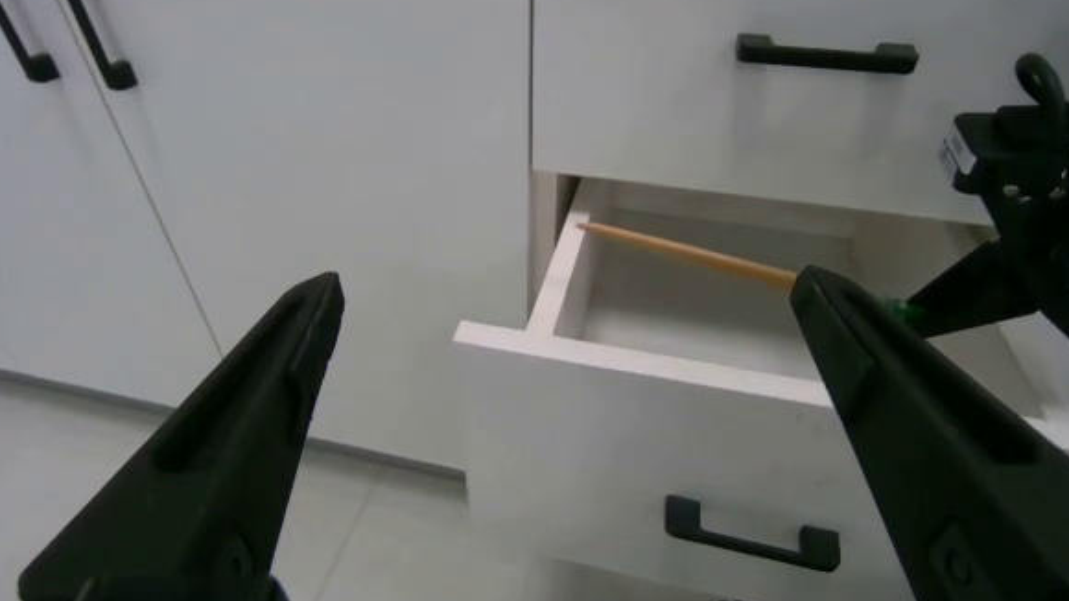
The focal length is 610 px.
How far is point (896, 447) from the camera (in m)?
0.10
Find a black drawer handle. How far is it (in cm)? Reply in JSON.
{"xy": [892, 59], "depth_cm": 36.0}
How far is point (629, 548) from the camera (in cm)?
42.7
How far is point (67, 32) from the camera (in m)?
0.50
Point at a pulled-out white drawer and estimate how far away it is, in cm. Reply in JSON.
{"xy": [651, 399], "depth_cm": 33.2}
